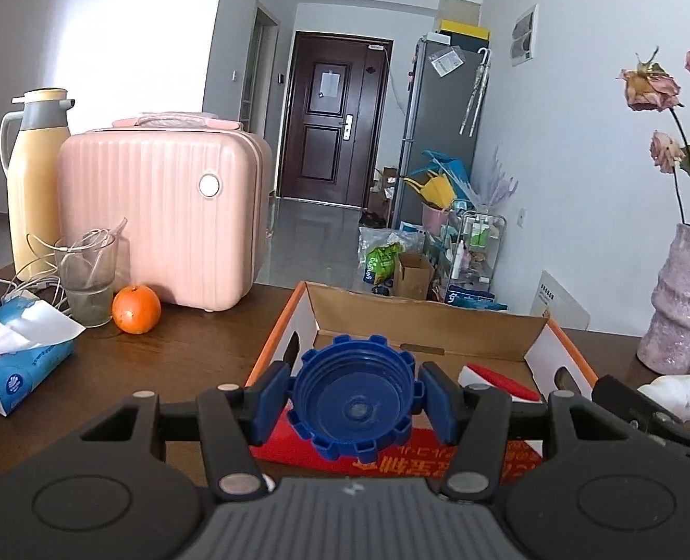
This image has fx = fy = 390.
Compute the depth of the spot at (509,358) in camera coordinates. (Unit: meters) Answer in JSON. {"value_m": 0.485}
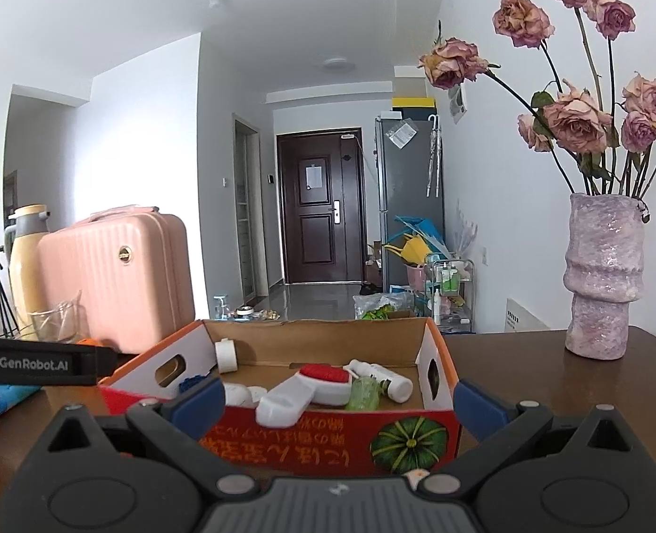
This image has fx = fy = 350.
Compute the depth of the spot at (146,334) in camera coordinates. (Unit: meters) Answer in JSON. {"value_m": 0.502}
